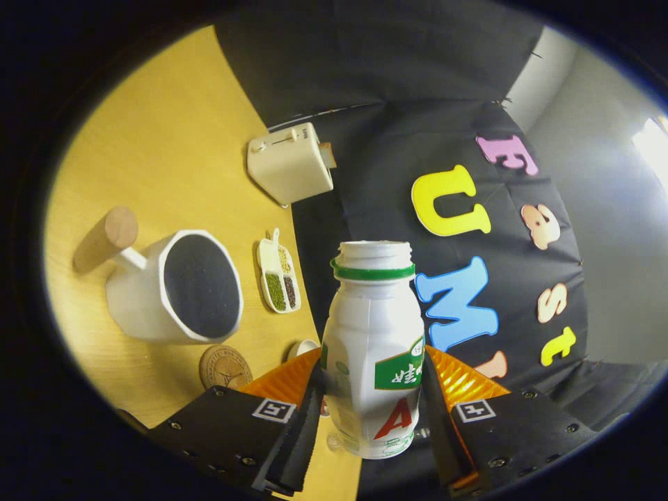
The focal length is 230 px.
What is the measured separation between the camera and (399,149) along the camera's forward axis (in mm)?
980

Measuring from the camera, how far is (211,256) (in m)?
0.170

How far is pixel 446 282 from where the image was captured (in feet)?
2.505

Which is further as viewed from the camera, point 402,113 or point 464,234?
point 402,113

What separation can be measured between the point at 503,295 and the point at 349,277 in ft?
2.987

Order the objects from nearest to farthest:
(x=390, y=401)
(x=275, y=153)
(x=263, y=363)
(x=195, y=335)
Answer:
(x=390, y=401) → (x=195, y=335) → (x=263, y=363) → (x=275, y=153)

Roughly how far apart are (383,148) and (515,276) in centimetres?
91.1

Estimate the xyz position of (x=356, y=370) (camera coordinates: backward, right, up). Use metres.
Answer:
(-0.090, 0.008, -0.062)

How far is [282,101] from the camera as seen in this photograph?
0.906 m

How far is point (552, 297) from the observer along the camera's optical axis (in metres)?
0.645

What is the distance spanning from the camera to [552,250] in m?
0.697

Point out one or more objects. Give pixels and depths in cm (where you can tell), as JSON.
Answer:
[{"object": "wooden table", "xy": [156, 153]}, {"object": "white pot", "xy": [172, 284]}, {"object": "wooden handle", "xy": [105, 238]}, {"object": "round brown coaster", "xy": [225, 367], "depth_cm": 23.5}, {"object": "small white cup", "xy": [302, 346], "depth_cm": 42.7}, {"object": "cream toaster", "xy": [289, 164], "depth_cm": 56.3}]

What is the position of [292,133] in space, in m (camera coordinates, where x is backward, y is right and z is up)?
(-0.548, -0.130, 0.368)

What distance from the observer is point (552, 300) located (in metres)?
0.641

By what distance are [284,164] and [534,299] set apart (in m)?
1.094

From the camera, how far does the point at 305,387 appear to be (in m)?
0.090

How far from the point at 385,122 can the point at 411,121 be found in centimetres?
14.7

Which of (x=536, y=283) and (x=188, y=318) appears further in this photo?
(x=536, y=283)
